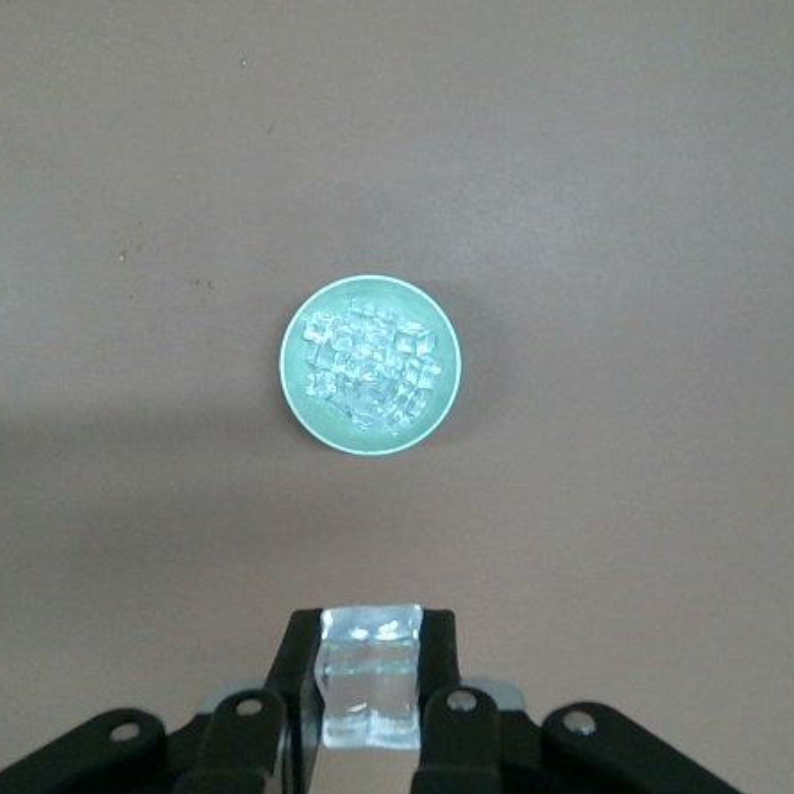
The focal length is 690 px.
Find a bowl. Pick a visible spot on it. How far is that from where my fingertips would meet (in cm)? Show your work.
Where the fingertips would meet: pixel (371, 648), depth ≈ 16.4 cm
Bowl: pixel (308, 412), depth ≈ 53.2 cm
Ahead = object depth - fingertip depth = 53.2 - 16.4 = 36.8 cm
Right of the fingertips ≈ -7.3 cm
Down from the fingertips ≈ -4.8 cm
Total distance = sqrt(ahead^2 + right^2 + down^2) = sqrt(36.8^2 + (-7.3)^2 + (-4.8)^2) = 37.8 cm
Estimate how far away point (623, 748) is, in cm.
10.2
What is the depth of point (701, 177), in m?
0.554
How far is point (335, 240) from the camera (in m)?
0.552
